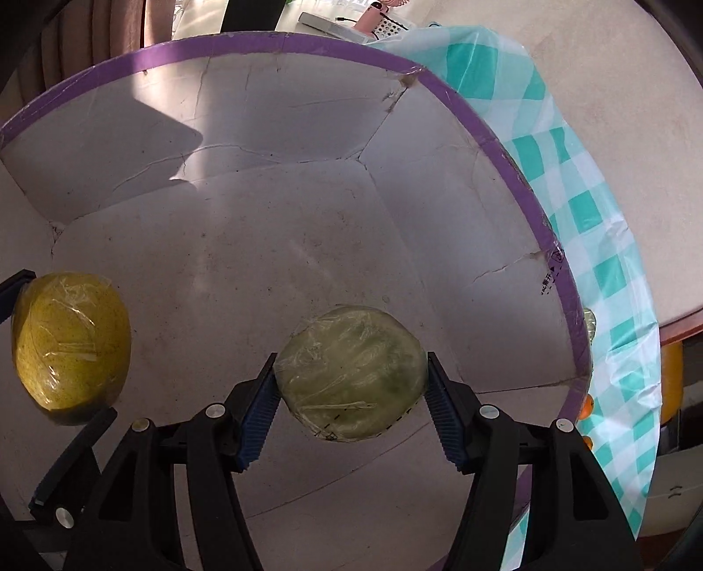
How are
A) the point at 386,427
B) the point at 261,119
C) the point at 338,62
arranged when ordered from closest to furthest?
the point at 386,427, the point at 338,62, the point at 261,119

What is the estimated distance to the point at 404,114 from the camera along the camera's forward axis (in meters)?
0.17

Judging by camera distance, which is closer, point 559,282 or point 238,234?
point 559,282

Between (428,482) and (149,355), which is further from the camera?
(428,482)

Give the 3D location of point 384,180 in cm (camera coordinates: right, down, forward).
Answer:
(2.7, -9.7, 22.4)

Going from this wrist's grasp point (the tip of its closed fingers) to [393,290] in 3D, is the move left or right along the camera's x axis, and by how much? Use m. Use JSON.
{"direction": "right", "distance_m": 0.030}

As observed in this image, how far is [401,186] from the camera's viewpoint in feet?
0.69

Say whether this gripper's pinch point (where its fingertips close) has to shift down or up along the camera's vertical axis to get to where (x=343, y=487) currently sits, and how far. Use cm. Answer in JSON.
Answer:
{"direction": "down", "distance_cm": 9.5}

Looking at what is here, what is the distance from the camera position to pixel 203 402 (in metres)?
0.13

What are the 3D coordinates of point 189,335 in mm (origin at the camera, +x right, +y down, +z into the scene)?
(-100, 27, 142)

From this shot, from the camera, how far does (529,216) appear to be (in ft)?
0.46

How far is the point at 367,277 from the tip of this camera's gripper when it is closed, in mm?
88

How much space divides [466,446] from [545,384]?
0.393 ft

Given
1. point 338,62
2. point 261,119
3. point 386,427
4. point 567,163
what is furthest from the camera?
point 567,163

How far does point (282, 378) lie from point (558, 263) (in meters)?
0.17

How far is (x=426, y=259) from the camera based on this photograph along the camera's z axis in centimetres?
21.4

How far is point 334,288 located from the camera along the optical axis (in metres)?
0.19

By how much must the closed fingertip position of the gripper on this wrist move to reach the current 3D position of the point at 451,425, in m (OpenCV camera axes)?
(0.031, 0.008, -0.051)

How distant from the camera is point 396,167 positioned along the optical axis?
0.684 feet

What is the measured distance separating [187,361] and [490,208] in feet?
0.71

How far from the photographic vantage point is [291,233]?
0.19 metres

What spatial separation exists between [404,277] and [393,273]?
1.1 cm

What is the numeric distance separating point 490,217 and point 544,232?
40mm

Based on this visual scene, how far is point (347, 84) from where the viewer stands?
147 mm

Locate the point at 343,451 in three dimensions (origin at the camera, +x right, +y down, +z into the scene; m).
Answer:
(-0.006, 0.105, 0.156)

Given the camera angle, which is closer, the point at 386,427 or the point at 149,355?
the point at 386,427

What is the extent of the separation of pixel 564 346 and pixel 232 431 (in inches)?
7.07
